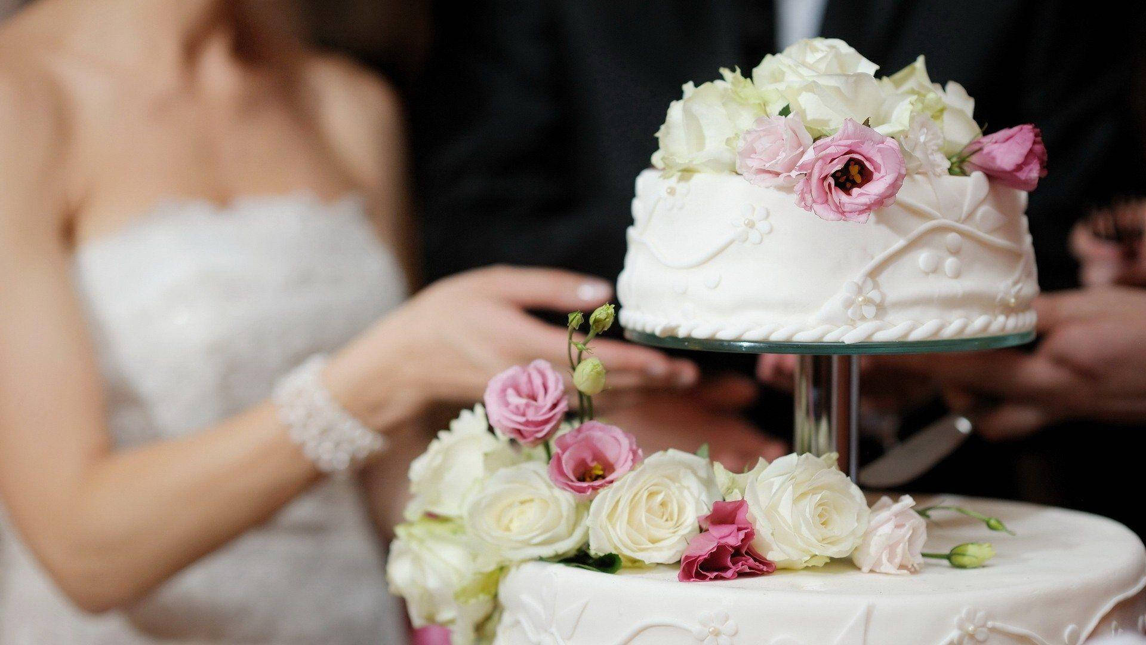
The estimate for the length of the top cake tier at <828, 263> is 18cm.
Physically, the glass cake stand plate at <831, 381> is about 20cm in length.
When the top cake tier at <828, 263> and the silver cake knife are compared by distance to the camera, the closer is the top cake tier.
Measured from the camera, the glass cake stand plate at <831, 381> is 68cm away.
